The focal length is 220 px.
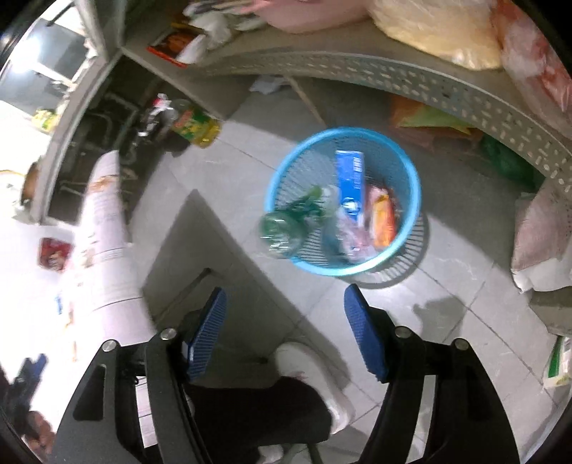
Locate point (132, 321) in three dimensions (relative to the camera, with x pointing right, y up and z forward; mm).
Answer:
(-155, -88, 175)

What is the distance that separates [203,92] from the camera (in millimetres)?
780

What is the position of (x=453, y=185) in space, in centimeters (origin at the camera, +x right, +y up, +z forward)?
(40.4, 12.0, 39.5)

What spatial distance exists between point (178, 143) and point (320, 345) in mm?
1170

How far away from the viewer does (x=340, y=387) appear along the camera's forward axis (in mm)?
438

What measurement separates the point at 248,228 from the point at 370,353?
0.65m

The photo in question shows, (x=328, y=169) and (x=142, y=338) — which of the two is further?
(x=328, y=169)

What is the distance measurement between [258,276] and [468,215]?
1.930 feet

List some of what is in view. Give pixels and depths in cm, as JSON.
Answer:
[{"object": "yellow oil bottle", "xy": [197, 126], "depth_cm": 86.1}, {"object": "tiled floor", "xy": [447, 321], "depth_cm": 34.9}]

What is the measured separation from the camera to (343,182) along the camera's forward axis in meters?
0.37

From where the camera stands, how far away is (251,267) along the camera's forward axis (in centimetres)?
65.7

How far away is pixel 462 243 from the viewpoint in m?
0.36

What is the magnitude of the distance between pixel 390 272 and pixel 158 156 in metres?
1.61

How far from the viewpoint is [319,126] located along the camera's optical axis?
63.9 cm

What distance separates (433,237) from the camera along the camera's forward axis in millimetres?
407

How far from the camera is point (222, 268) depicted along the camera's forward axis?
0.72 m

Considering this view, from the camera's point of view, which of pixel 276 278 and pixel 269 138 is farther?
pixel 269 138

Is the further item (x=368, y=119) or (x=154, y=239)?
(x=154, y=239)
